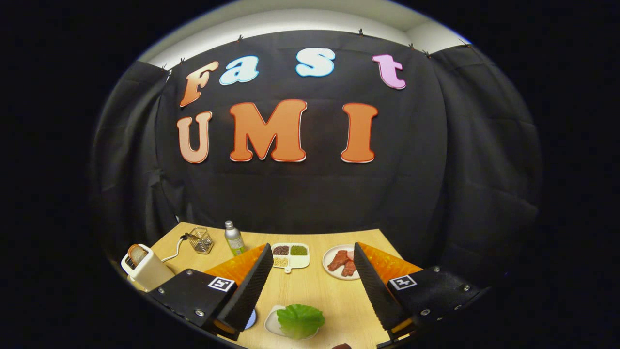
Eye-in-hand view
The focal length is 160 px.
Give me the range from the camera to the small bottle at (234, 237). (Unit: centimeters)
The depth is 45.5 cm.

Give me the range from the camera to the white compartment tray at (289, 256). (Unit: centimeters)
The depth is 51.6 cm.

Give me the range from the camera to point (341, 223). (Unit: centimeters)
The depth is 73.2 cm.

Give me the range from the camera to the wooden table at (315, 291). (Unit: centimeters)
The depth is 35.5 cm.

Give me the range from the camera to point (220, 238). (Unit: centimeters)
The depth is 59.5 cm.

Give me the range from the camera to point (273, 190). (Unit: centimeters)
The depth is 69.6 cm.

